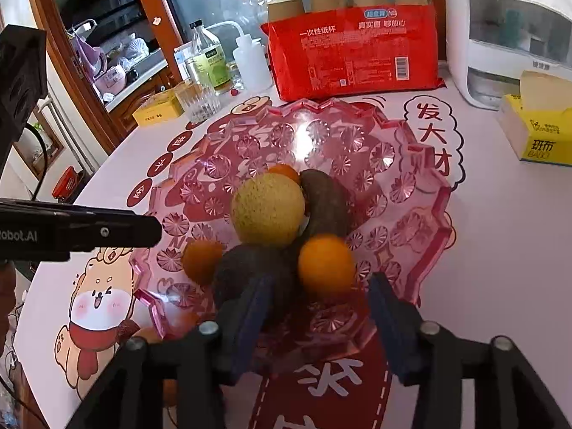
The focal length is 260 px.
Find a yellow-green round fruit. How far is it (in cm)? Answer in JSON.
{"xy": [268, 206], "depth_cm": 18.4}
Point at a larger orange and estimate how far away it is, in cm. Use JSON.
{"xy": [325, 259], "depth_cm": 16.3}
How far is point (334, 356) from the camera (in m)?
0.12
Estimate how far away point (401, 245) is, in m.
0.17
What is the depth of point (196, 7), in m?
0.47
